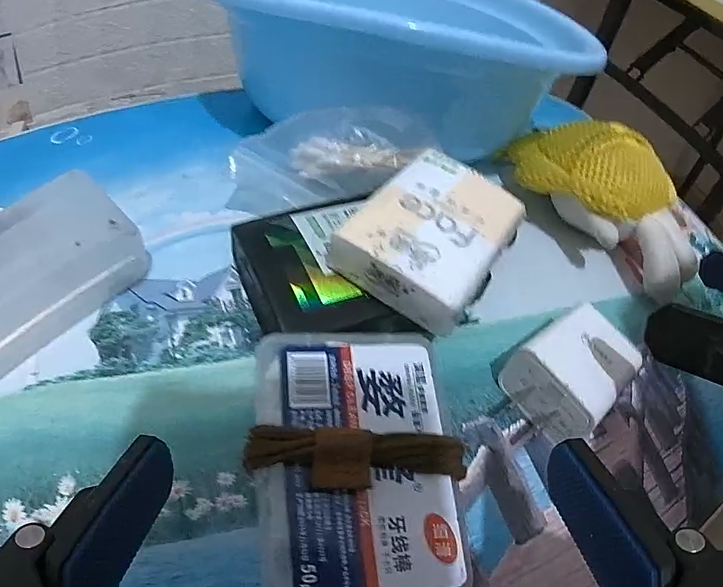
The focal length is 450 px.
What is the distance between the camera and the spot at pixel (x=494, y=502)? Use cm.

approx. 13.3 centimetres

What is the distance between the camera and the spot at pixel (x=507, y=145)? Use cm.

approx. 25.4 centimetres

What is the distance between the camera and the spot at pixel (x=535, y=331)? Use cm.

approx. 18.4 centimetres

